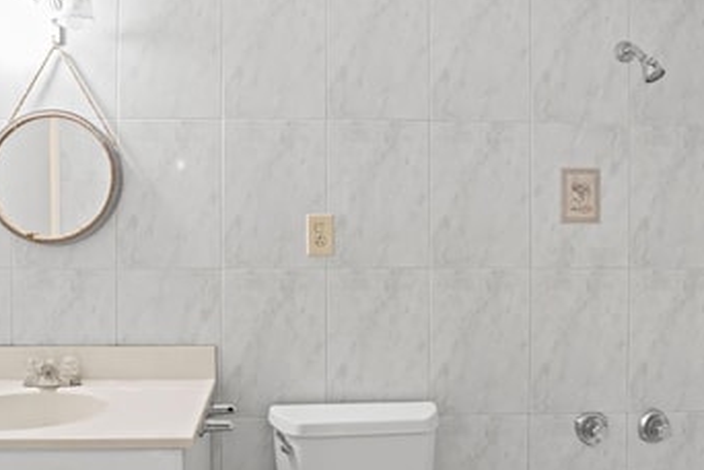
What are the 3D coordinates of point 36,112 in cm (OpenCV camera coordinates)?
(-88, -34, 186)

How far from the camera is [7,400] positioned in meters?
1.68

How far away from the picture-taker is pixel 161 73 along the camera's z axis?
75.0 inches

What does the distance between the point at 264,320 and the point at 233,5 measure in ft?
2.92

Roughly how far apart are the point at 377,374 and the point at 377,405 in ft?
0.31

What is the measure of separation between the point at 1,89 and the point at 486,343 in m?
1.54

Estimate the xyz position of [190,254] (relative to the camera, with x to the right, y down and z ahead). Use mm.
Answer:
(-457, 56, 1898)

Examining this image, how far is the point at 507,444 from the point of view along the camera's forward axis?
200 cm

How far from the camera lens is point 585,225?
2.06m

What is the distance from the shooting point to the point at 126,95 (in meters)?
1.89

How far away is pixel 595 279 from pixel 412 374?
60cm

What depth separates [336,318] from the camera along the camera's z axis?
6.37ft

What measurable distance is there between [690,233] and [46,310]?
1861 millimetres

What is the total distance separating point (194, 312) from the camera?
1.90 meters

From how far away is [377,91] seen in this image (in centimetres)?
198

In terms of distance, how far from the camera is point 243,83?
1.93 m

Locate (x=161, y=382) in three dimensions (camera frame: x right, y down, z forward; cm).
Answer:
(-53, 41, 184)

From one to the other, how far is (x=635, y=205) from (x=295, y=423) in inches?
46.0
